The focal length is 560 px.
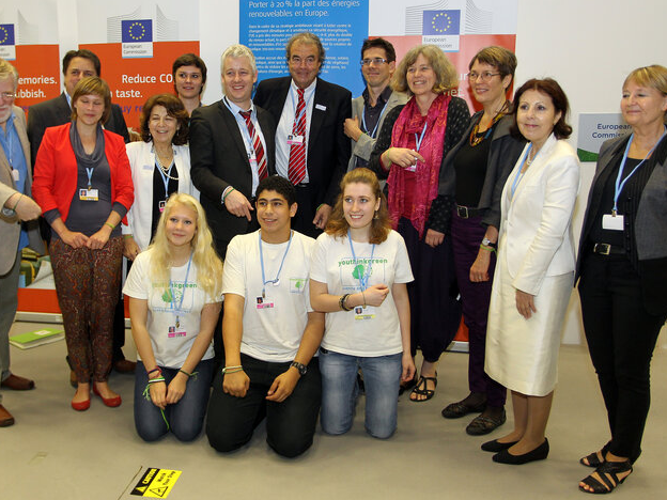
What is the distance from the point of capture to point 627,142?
2.36 meters

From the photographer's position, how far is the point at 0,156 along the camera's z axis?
2.86 metres

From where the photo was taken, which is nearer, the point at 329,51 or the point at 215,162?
the point at 215,162

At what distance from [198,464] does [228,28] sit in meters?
3.21

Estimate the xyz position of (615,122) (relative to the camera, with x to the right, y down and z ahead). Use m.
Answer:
(2.02, -0.92, 4.06)

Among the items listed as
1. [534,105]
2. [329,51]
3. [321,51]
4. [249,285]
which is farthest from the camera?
[329,51]

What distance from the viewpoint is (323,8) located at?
4.14 meters

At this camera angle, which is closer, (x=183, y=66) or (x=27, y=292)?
(x=183, y=66)

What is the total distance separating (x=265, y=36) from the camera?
424cm

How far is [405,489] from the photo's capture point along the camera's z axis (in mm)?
2410

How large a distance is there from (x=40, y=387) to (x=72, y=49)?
2.74m

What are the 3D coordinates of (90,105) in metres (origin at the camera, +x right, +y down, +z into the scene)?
(-1.29, -0.77, 2.93)

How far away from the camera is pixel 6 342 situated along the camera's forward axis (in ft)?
10.9

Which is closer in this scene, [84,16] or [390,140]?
[390,140]

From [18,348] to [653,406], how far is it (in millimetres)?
4264

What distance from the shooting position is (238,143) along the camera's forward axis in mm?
3149

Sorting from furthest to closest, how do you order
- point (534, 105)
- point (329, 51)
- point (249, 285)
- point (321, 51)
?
point (329, 51) > point (321, 51) > point (249, 285) > point (534, 105)

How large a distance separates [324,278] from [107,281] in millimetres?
1253

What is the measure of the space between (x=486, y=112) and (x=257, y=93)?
1451 millimetres

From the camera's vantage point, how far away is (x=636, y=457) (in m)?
2.45

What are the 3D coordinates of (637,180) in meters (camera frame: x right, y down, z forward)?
(1.21, -0.28, 2.25)

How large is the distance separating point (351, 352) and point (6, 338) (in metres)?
2.09

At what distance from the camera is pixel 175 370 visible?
114 inches
